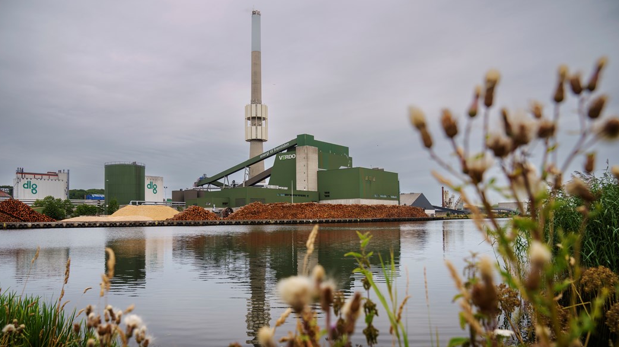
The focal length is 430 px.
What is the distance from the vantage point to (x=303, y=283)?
39.6 inches

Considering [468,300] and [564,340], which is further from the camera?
[468,300]

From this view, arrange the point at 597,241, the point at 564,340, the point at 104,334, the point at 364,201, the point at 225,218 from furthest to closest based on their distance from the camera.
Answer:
the point at 364,201 → the point at 225,218 → the point at 597,241 → the point at 104,334 → the point at 564,340

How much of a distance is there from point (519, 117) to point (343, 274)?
36.0 ft

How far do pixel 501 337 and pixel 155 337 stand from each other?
4.91 meters

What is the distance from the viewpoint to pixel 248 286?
10.4m

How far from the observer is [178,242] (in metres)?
23.9

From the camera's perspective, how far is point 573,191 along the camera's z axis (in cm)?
126

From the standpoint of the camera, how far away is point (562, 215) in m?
7.59

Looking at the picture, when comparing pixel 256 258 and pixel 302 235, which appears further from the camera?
pixel 302 235

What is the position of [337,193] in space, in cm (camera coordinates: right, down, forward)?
(466, 331, 7077)

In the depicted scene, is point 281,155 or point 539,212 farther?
point 281,155

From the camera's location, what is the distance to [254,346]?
20.2 feet

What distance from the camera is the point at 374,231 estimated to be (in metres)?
34.3

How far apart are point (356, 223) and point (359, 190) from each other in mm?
14586

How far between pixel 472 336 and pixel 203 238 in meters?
26.4

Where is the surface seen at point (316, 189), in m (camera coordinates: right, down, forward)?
(1.10, 2.72, 73.14)

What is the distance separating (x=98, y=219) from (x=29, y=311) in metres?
56.9

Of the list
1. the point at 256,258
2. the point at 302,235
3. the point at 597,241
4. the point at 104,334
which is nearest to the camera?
the point at 104,334

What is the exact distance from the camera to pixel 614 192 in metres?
6.84

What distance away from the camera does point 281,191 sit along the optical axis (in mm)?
70313

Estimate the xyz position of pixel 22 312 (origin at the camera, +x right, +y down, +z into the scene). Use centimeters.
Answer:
(-310, 150, 466)

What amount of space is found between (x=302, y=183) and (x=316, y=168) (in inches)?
130
